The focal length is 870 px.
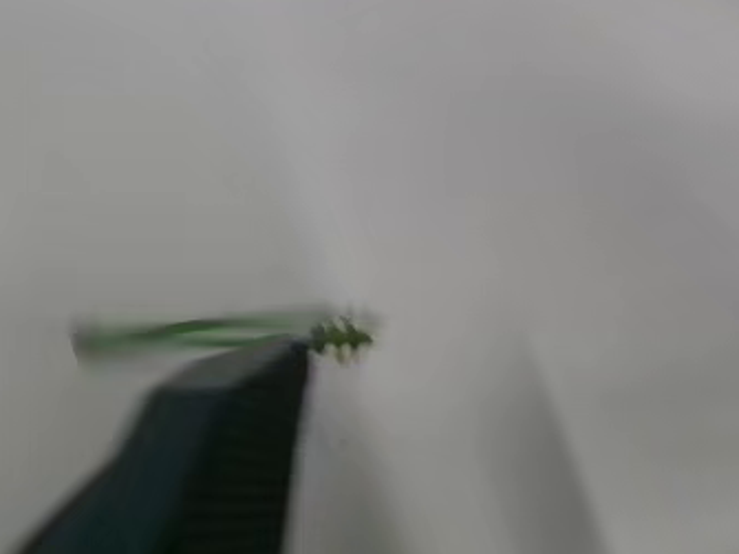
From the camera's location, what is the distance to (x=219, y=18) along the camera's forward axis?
6.91 inches

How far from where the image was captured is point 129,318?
13.0 centimetres

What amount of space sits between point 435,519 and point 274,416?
2.16 inches

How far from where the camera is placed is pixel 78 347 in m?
0.124

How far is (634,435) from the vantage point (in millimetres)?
168

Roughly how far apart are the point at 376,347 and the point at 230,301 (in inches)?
1.01

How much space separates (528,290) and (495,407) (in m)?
0.031

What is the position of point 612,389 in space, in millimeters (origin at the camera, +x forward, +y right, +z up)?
(172, 49, -23)

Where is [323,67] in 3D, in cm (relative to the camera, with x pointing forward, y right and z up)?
(18.3, -0.9, 4.3)

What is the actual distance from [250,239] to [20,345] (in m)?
0.041

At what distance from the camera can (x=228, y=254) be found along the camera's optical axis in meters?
0.145

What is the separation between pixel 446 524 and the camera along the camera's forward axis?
0.137 m

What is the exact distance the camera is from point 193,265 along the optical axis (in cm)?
14.0

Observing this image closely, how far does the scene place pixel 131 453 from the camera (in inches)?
2.82

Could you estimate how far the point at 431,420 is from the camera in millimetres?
146

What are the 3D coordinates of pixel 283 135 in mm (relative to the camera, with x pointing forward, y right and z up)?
(166, -15, 26)
